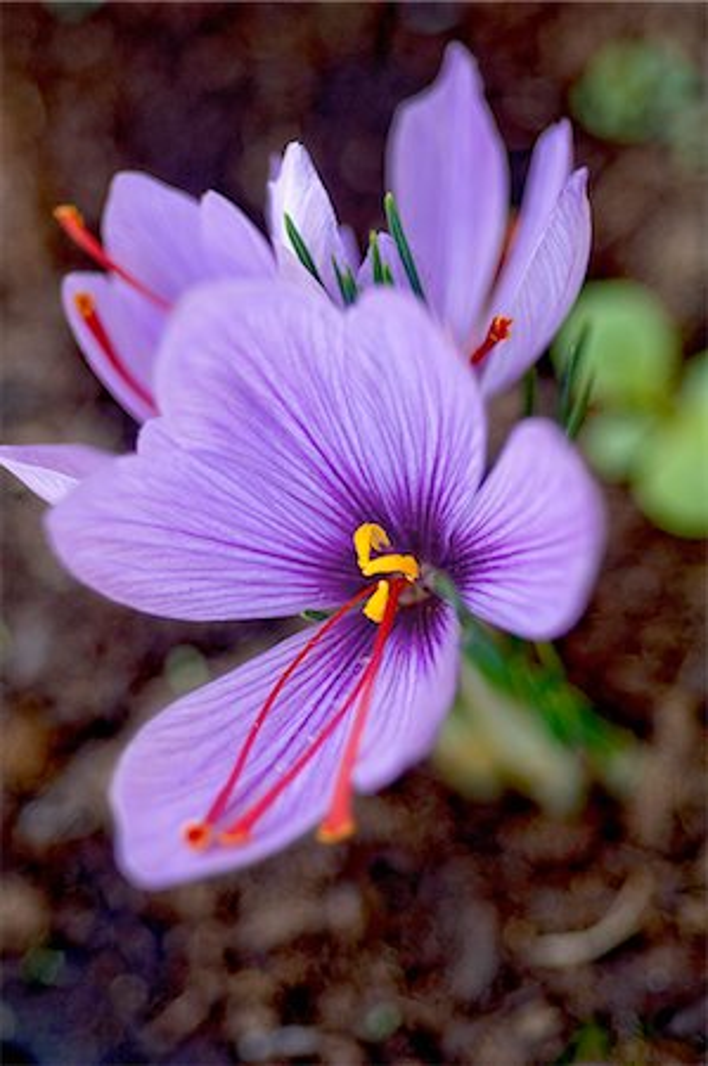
In camera coordinates, the red saffron thread seen at 351,749 has a depth of 19.4 cm.
The physical width of the saffron crocus flower seen at 323,531 comes out to 5.7 cm.
The estimated depth of the narrow grass-like leaf seen at 401,245 from the camera is 20.8 cm.
The depth at the saffron crocus flower seen at 323,531 is 21.7 cm.
The real-world distance between the red saffron thread seen at 351,749 and the narrow grass-like leaf seen at 401,245 is approximately 4.9 cm.
